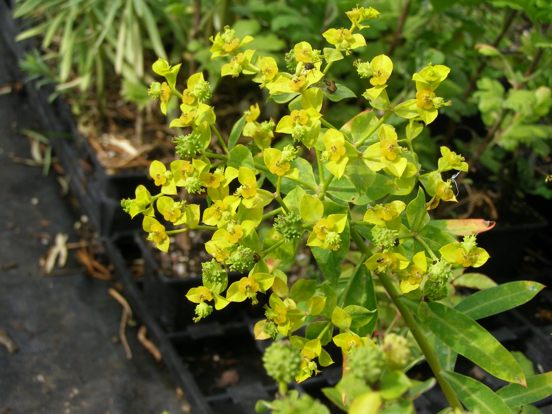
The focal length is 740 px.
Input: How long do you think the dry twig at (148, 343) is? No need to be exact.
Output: 3 centimeters.
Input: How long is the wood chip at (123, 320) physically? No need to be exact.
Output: 6 centimeters.
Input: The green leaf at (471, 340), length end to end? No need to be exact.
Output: 6 centimeters.
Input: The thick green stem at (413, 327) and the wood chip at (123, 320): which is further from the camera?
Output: The wood chip.
